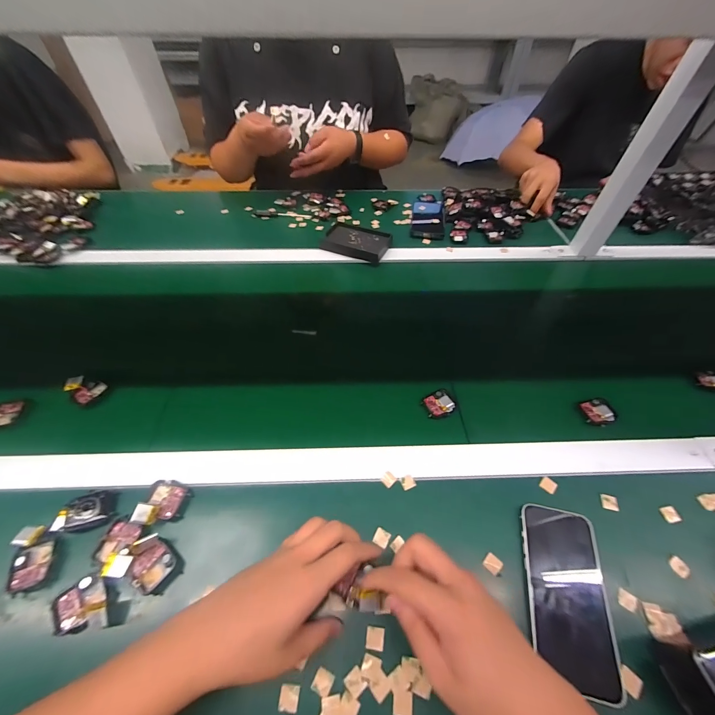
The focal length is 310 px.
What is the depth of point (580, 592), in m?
0.292
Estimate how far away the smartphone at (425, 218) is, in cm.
75.4
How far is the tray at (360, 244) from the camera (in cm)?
67.3
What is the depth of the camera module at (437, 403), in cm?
43.0
